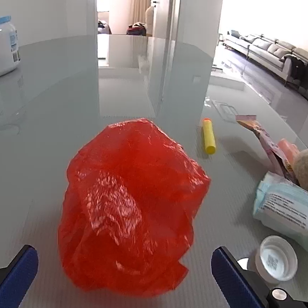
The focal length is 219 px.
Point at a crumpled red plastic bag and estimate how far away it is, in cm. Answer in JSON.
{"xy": [132, 205], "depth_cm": 10.2}
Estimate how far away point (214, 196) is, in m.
0.20
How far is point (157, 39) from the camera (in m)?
0.80
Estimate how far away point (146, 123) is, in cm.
11.3
